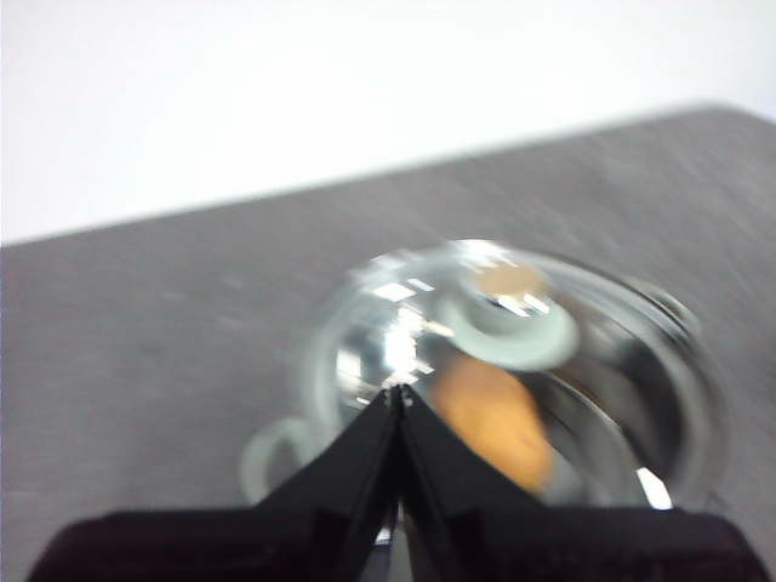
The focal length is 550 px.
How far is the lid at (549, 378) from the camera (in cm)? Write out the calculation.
Real size: about 23.2 cm
Edges: (320, 321), (715, 420)
Apparent size = sqrt((715 - 320)^2 + (420 - 321)^2) = 407 px
Depth = focal length * real size / apparent size = 550 * 23.2 / 407 = 31.4 cm
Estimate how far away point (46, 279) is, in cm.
64.8
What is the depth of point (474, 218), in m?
0.702
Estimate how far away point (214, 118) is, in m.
0.710
